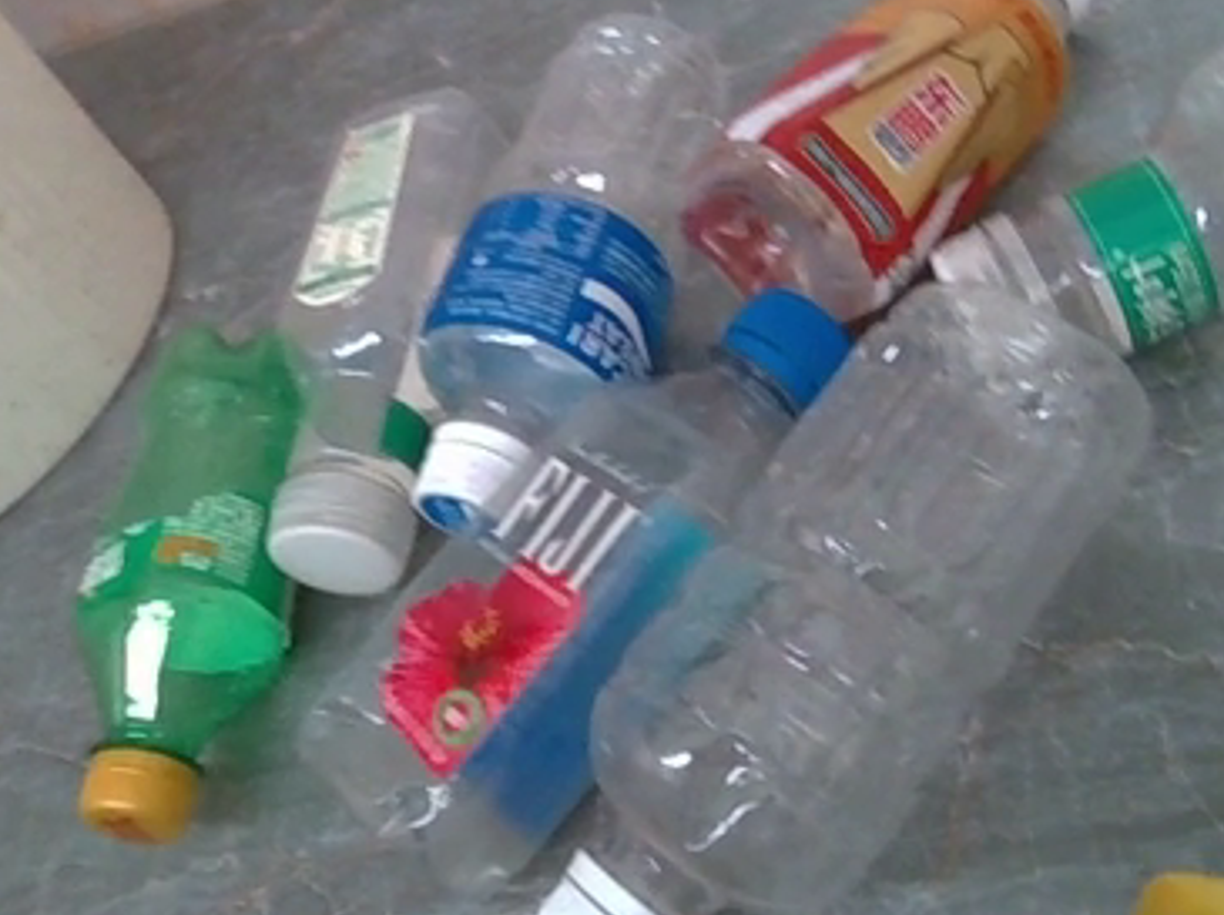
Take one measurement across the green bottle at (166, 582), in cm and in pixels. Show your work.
Physical size ≈ 6.0 cm
Edges: (82, 577), (290, 590)
Apparent size = √((290 - 82)² + (590 - 577)²) = 208 px
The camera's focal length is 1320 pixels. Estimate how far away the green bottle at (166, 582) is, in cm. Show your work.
Distance from the camera = focal length · physical size / apparent size = 1320 · 6.0 / 208 = 38.1 cm
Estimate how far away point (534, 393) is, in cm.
34.3
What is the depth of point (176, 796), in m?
0.35
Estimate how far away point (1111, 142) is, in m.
0.34
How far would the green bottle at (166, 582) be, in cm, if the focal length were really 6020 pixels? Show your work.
Distance from the camera = focal length · physical size / apparent size = 6020 · 6.0 / 208 = 173.7 cm
